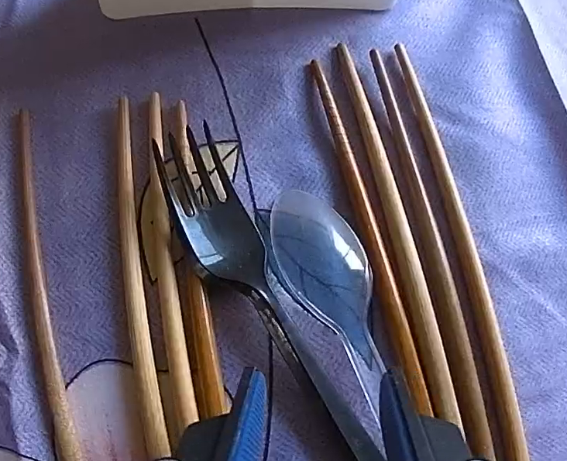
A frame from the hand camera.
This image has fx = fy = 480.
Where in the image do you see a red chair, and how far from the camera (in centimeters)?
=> This image doesn't seem to have a red chair in it.
